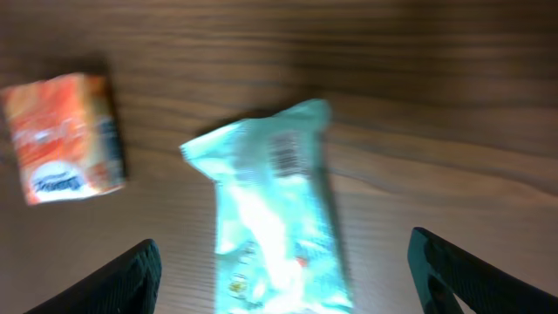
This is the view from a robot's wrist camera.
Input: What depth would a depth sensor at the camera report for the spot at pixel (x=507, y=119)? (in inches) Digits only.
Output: 5.8
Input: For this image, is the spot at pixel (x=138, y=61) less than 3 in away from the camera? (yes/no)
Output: No
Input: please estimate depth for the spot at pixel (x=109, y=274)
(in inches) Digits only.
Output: 2.7
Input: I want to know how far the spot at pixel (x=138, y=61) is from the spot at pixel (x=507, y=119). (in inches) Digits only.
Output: 8.6
